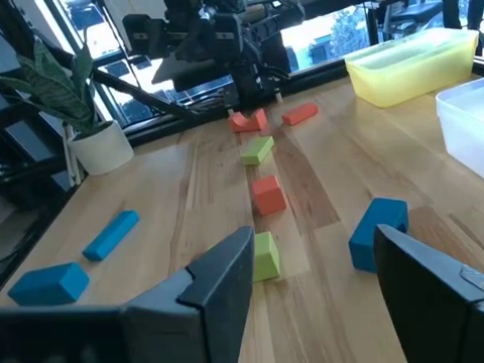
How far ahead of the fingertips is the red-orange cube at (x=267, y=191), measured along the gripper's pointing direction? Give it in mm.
Estimated 239 mm.
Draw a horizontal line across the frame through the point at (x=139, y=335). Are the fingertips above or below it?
In the frame, the fingertips are above the point at (x=139, y=335).
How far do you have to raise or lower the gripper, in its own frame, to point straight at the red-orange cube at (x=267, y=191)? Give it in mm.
The up/down offset of the red-orange cube at (x=267, y=191) from the tool axis, in gripper coordinates, is 80 mm down.
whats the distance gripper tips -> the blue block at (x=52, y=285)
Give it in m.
The fingertips are 0.328 m from the blue block at (x=52, y=285).
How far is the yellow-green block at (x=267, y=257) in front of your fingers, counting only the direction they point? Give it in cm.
Roughly 14.4 cm ahead of the tips.
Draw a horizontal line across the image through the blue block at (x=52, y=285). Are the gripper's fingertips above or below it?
The gripper's fingertips appear above the blue block at (x=52, y=285) in the image.
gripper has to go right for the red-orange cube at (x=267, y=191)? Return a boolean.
false
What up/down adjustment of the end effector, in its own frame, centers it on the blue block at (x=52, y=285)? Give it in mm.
The TCP, moving up or down in gripper coordinates to center on the blue block at (x=52, y=285), needs to go 151 mm down.
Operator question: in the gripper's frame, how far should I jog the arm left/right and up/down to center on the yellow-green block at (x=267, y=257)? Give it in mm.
In the gripper's own frame, pointing the fingers straight at the yellow-green block at (x=267, y=257) calls for a shift of 26 mm to the left and 103 mm down.
